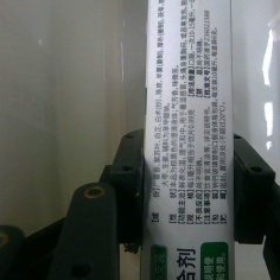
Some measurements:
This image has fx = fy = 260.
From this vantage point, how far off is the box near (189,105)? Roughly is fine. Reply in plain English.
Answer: The depth is 8 cm.
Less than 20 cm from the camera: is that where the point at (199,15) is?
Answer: yes
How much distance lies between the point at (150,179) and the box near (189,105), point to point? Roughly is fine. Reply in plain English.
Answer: The distance is about 3 cm.
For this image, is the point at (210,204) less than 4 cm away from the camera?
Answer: no
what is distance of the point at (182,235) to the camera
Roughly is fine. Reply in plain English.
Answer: The depth is 8 cm.
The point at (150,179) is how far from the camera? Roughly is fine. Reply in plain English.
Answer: Roughly 8 cm.
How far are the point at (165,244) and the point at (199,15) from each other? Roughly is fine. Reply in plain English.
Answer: Somewhere around 8 cm.
